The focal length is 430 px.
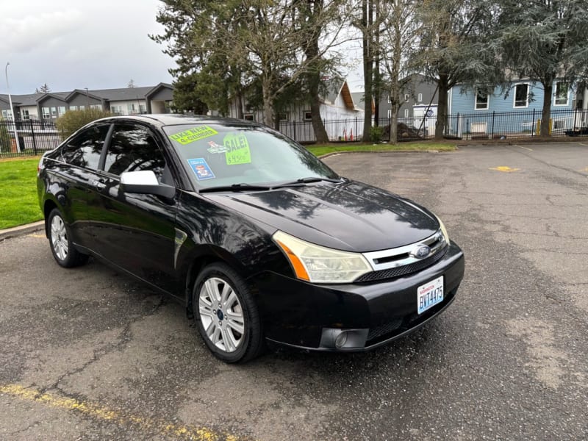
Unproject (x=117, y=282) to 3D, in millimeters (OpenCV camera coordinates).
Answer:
(-1765, 623, 4273)

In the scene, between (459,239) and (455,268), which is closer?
(455,268)

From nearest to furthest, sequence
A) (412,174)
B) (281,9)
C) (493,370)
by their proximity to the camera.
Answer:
1. (493,370)
2. (412,174)
3. (281,9)

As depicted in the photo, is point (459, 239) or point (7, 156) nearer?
point (459, 239)

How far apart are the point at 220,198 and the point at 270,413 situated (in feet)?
4.55

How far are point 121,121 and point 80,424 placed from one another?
8.65ft

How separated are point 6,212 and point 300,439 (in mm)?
6769

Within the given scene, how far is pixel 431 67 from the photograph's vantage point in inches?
907

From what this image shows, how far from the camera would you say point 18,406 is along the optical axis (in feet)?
8.05

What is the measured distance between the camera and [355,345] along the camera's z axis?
2410 mm

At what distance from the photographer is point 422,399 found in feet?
8.04

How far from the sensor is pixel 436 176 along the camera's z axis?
37.2 feet

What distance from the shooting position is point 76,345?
3129 mm

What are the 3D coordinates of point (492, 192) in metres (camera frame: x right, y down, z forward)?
(4.09, -0.57, 8.77)

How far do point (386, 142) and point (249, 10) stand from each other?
38.1ft

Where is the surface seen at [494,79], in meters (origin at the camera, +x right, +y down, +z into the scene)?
(10.88, -7.64, 23.14)

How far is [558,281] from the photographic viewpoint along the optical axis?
411 centimetres

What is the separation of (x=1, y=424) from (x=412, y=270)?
2465mm

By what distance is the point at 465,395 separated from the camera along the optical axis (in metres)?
2.47

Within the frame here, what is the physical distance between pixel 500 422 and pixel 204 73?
24.4 metres

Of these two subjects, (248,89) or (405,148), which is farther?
(248,89)

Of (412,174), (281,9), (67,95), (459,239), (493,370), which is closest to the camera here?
(493,370)

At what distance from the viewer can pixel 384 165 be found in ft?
45.2
